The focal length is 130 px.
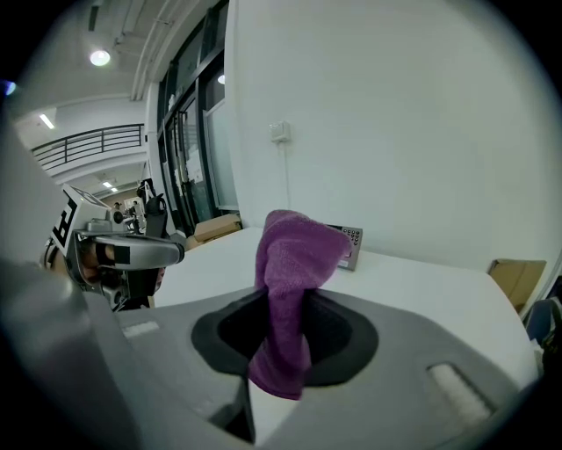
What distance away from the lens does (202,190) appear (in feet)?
5.74

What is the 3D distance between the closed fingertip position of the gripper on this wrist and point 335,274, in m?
0.32

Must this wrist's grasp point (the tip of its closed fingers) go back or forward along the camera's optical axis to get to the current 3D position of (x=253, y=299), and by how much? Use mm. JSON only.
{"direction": "back", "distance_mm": 27}

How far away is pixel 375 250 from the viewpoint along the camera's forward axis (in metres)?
0.50

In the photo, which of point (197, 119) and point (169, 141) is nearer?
point (197, 119)

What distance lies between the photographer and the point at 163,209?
874 millimetres

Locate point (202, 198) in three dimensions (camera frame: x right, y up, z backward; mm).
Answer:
(-1206, 368, -1824)

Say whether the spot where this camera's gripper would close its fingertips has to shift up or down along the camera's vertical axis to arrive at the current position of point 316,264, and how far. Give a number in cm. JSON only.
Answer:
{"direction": "up", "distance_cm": 2.0}

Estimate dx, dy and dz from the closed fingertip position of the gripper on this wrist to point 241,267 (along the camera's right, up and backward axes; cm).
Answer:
(-13.6, -10.8, -34.3)

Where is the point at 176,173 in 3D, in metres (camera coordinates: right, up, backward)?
(-2.210, 1.020, -2.249)

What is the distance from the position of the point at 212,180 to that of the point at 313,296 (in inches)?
72.75

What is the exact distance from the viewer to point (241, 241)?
0.66m

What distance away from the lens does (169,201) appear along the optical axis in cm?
308.9

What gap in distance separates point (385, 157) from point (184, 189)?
2.67 m

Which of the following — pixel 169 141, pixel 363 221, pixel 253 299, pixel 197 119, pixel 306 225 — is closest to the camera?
pixel 253 299

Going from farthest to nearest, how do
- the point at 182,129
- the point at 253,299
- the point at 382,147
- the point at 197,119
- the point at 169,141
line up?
the point at 169,141, the point at 182,129, the point at 197,119, the point at 382,147, the point at 253,299

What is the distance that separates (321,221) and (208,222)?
75.1cm

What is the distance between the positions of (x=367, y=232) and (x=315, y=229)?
0.53m

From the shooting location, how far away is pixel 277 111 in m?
0.55

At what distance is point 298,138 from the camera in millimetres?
549

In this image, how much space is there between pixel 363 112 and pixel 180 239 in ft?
12.71

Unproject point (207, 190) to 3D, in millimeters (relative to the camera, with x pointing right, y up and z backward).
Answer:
(-956, 414, -1556)

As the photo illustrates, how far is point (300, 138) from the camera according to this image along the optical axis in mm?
544

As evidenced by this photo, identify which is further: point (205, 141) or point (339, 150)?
point (205, 141)

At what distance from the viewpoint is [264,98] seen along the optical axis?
0.55 metres

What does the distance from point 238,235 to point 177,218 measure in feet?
11.76

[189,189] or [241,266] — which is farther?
[189,189]
